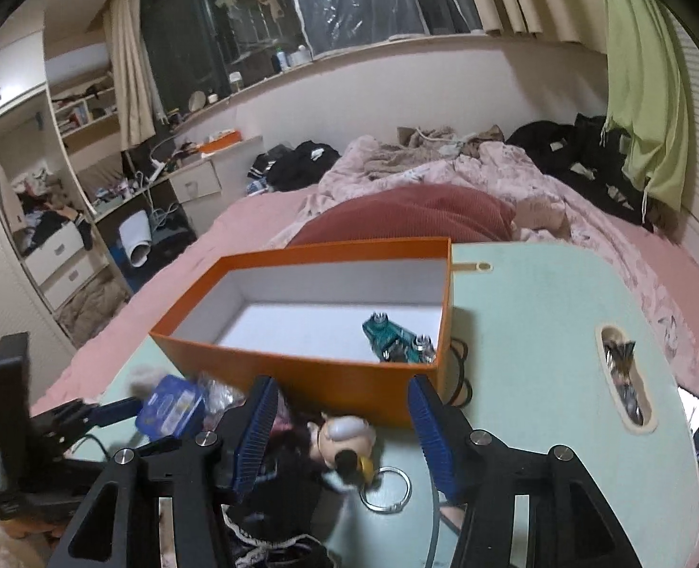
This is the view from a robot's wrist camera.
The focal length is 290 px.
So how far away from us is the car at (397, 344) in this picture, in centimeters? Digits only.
20.2
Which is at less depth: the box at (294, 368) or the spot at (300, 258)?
box at (294, 368)
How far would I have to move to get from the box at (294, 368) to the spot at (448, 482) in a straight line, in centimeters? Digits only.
11.0
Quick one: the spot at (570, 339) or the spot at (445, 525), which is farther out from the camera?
spot at (570, 339)
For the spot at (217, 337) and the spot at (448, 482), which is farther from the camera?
spot at (217, 337)
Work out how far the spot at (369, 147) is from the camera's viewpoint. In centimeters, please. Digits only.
113.6
